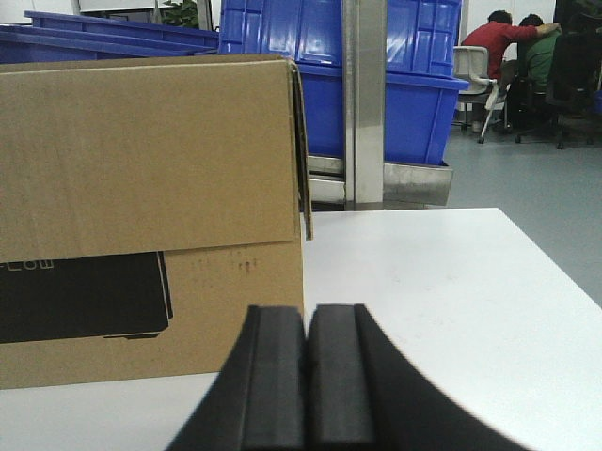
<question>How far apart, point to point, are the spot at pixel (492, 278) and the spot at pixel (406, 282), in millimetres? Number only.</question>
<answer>101</answer>
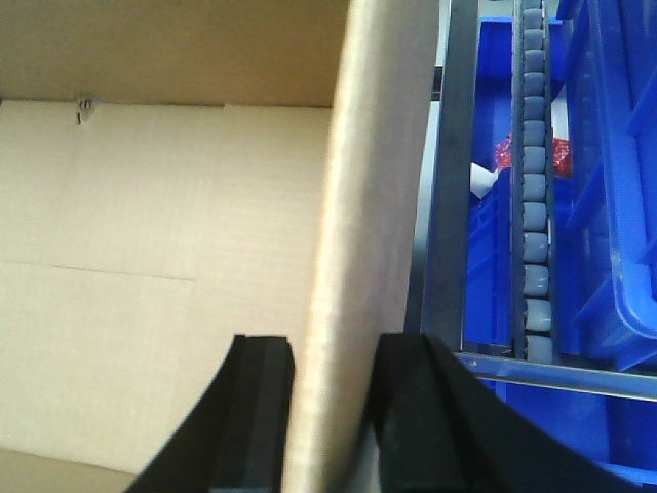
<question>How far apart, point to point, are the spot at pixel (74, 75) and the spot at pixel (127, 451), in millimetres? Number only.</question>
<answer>241</answer>
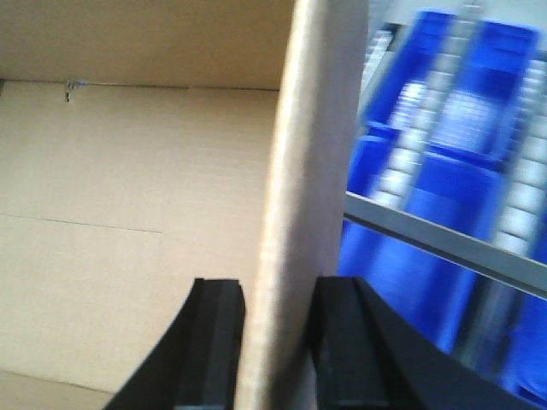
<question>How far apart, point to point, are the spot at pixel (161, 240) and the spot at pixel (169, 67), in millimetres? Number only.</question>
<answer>131</answer>
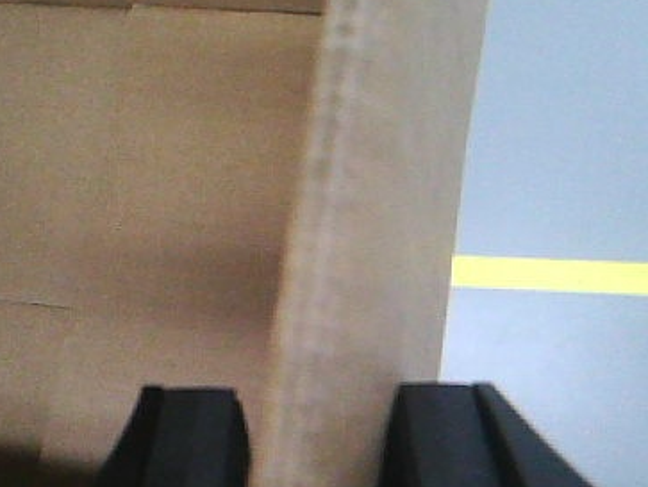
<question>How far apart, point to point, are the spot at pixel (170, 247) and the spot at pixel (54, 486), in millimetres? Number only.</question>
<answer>94</answer>
